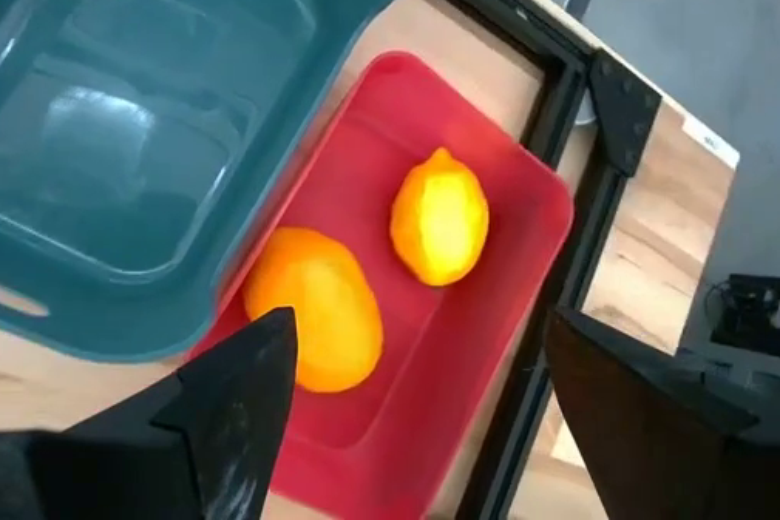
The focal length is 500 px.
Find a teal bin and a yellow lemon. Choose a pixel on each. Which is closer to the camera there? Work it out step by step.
Teal bin: pixel (108, 119), depth ≈ 22.7 cm
Yellow lemon: pixel (439, 219), depth ≈ 25.0 cm
Comparison: 22.7 < 25.0
Closer: teal bin
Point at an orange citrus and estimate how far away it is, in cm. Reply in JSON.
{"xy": [315, 307], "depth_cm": 21.6}
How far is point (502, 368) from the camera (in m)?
0.314
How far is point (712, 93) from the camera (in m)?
1.601
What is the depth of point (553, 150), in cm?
30.7
